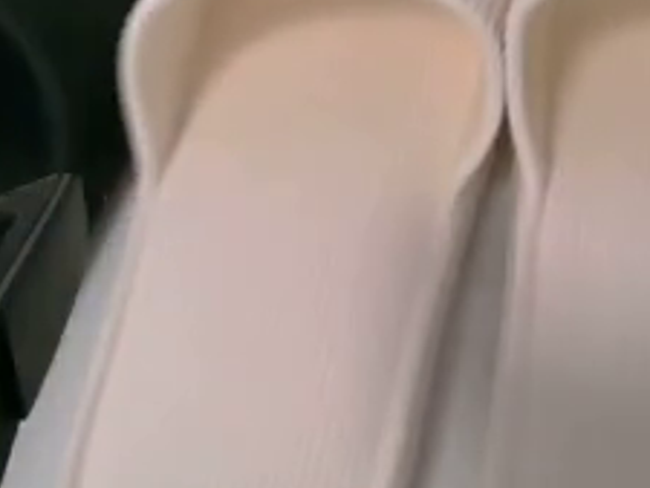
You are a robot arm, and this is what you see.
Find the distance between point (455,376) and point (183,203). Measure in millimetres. 88
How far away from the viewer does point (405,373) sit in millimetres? 237
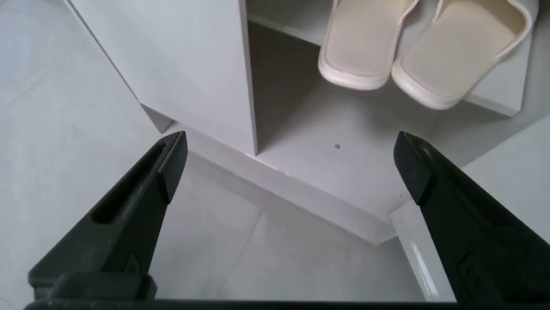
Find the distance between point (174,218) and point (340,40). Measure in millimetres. 519
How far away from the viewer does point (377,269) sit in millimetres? 583
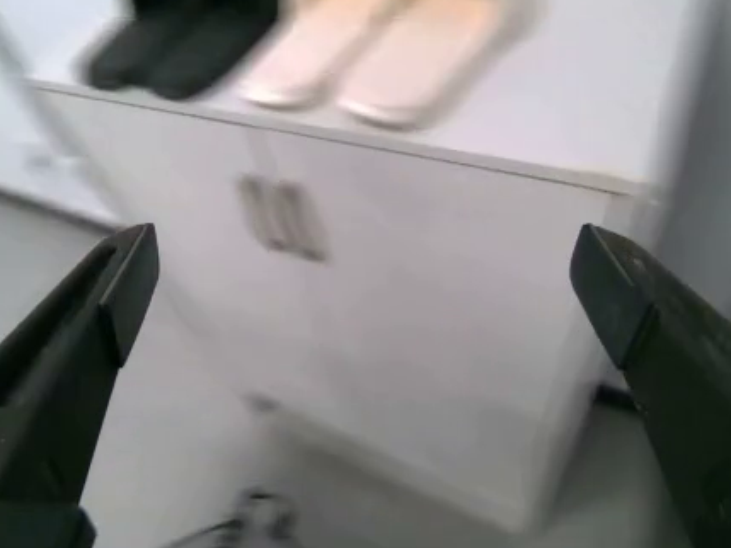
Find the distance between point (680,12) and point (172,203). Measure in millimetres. 536
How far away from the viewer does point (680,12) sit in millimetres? 416
